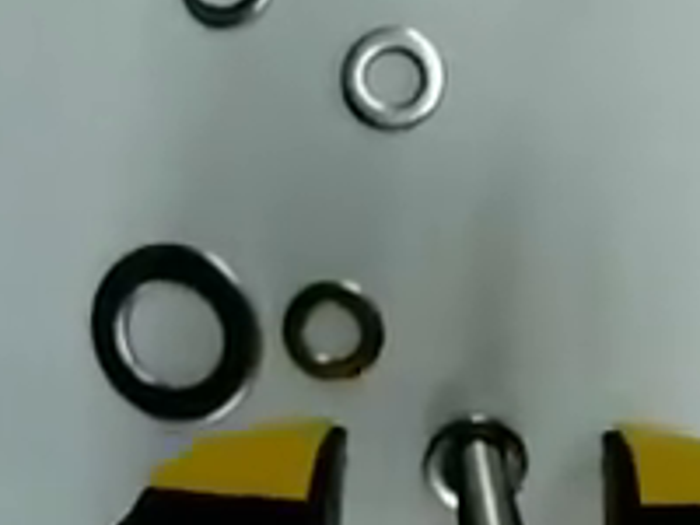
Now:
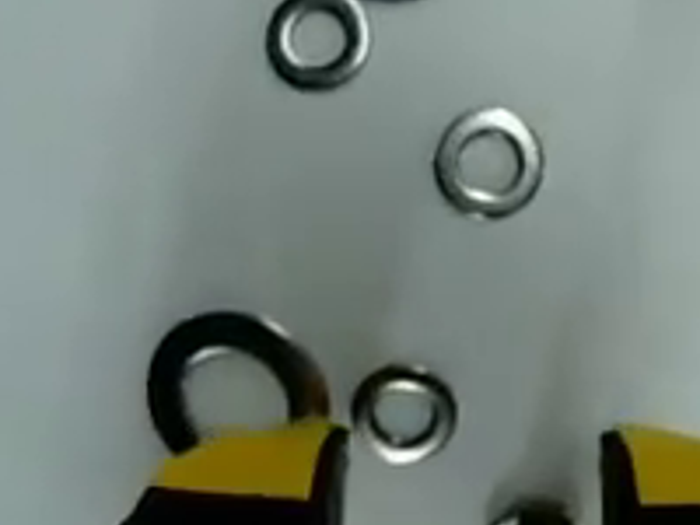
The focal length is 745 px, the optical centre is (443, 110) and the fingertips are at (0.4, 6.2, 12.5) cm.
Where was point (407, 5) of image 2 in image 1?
out of view
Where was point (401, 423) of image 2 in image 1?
[331, 345]
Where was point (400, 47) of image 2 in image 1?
out of view
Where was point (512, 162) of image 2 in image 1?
[415, 76]
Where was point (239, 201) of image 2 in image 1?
[167, 141]
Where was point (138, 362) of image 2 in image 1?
[83, 310]
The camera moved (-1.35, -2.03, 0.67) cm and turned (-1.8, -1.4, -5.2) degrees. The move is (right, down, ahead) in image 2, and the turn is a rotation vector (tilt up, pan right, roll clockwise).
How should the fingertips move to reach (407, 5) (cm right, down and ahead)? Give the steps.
In image 1: out of view, so can't triangulate
Estimated depth: about 13.6 cm
Right of the camera = (x - centre x) * depth / focal length = (407 - 443) * 13.6 / 745 = -0.7 cm
Down from the camera = (y - centre y) * depth / focal length = (5 - 110) * 13.6 / 745 = -1.9 cm
Offset = (right, down, depth) - fingertips = (-0.7, -1.9, 13.6) - (0.4, 6.2, 12.5) = (-1.1, -8.1, 1.1) cm
Between the fingers? no
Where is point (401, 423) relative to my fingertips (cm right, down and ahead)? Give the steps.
In image 1: (331, 345)
Lens distortion: too large to triangulate
Estimated depth: about 12.9 cm
Right of the camera: about -0.8 cm
Down from the camera: about 5.8 cm
Offset = (right, down, depth) - fingertips = (-0.8, 5.8, 12.9) - (0.4, 6.2, 12.5) = (-1.2, -0.4, 0.4) cm
Between the fingers? yes
